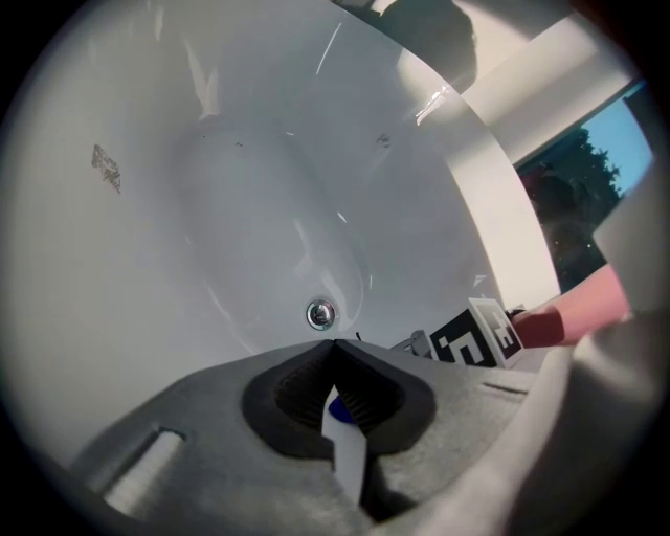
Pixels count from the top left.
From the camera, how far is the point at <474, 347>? Around 9.5 centimeters.
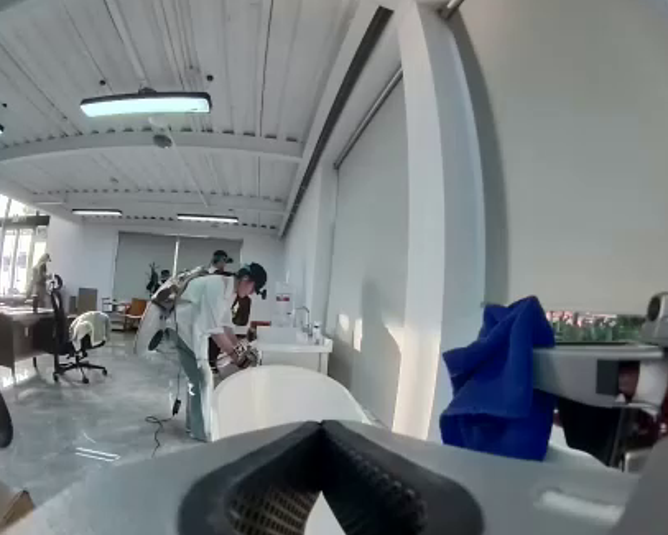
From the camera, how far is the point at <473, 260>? Around 74.7 centimeters.
